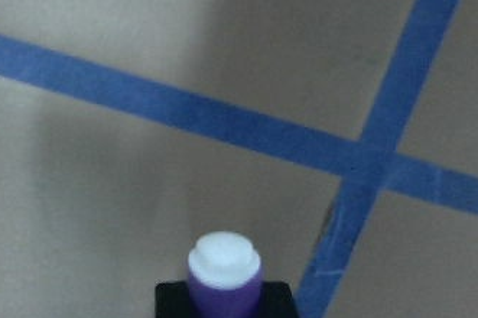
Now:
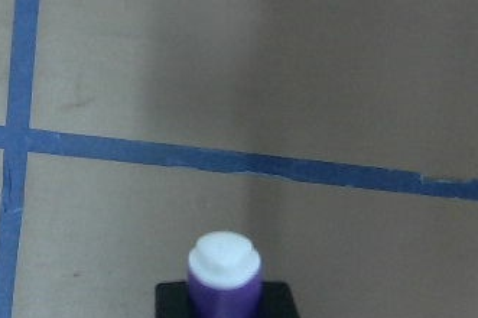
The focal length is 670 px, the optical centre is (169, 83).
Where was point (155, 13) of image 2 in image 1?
out of view
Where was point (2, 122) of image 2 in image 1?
[354, 133]
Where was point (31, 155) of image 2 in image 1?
[384, 193]
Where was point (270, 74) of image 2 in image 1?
out of view
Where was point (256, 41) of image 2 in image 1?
out of view
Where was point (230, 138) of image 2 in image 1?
out of view
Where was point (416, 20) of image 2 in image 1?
out of view
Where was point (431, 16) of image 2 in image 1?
out of view
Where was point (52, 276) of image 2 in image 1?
out of view
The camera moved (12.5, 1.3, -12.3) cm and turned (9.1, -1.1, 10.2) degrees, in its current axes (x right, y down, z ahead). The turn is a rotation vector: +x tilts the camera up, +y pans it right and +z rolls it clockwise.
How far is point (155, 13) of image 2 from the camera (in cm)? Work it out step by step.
In image 1: out of view, so can't triangulate
Estimated depth ≈ 28.2 cm
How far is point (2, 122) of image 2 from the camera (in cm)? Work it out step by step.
In image 1: (354, 133)
Lens distortion: small
With the camera's turn undone = (354, 133) rotated by (-9.1, 1.1, -10.2) degrees = (388, 206)
Shift in x = 388 − 2 = 386 px
Pixels from centre = 388 − 169 = 219 px
Depth = (focal length × move right − pixels from centre × move ahead) / shift = (670 × 12.5 − 219 × (-12.3)) / 386 = (8375 − (-2693.7)) / 386 = 11068.7 / 386 = 28.7 cm
